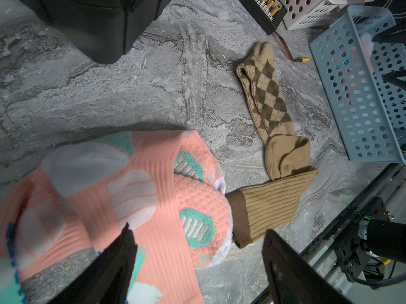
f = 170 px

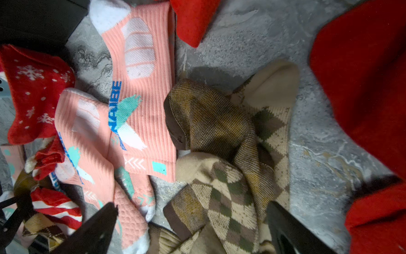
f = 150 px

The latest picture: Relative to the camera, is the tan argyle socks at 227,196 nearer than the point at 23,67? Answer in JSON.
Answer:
{"estimate": true}
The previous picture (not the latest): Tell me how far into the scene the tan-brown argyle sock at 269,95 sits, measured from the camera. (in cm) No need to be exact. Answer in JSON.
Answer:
{"estimate_cm": 29}
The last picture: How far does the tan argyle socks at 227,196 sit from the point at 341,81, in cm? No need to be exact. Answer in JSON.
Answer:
{"estimate_cm": 13}
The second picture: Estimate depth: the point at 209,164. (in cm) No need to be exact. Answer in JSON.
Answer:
{"estimate_cm": 13}
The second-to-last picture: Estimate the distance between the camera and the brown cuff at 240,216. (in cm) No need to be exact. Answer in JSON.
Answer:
{"estimate_cm": 25}
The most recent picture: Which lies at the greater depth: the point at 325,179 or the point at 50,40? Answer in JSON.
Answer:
{"estimate": "point at 50,40"}
